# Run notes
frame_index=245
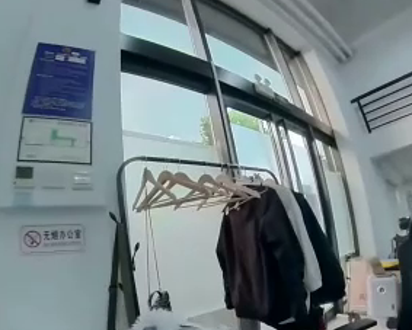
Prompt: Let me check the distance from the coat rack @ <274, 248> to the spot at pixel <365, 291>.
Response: Approximately 1.73m.

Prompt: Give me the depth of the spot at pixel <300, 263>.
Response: The spot at pixel <300, 263> sits about 0.91m away.

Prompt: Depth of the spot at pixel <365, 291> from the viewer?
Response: 1.74m from the camera.

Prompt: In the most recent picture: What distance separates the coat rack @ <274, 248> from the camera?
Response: 0.95m.

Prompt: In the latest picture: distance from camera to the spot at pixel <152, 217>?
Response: Somewhere near 1.19m.

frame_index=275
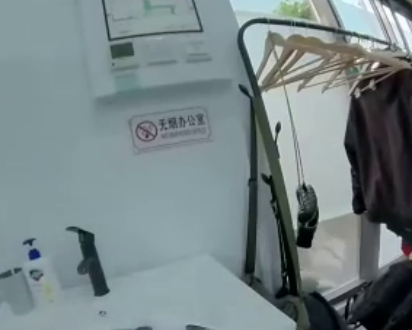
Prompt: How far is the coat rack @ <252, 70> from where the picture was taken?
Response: About 0.72m from the camera.

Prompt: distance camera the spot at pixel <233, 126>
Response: It's 0.76m away.

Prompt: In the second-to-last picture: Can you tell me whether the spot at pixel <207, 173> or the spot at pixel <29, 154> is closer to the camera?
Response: The closer one is the spot at pixel <29, 154>.

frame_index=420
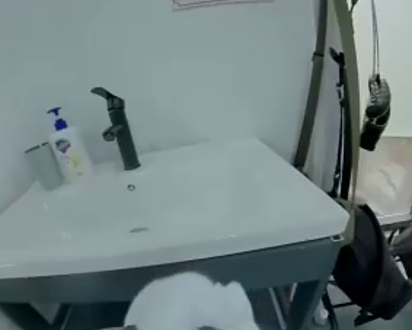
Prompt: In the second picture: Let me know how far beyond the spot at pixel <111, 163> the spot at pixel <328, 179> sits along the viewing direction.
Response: Approximately 0.56m.

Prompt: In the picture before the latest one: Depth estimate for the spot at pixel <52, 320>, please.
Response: Somewhere near 0.36m.

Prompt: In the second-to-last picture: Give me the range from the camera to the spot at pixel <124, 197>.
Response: About 0.63m from the camera.

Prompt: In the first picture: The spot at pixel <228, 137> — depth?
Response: Depth: 1.90m.

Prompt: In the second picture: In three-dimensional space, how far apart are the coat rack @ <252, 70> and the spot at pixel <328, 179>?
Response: It's about 0.80m.

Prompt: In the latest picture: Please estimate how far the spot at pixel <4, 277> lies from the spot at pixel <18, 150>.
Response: approx 0.52m

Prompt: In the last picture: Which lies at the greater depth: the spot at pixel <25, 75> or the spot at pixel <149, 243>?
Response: The more distant is the spot at pixel <25, 75>.

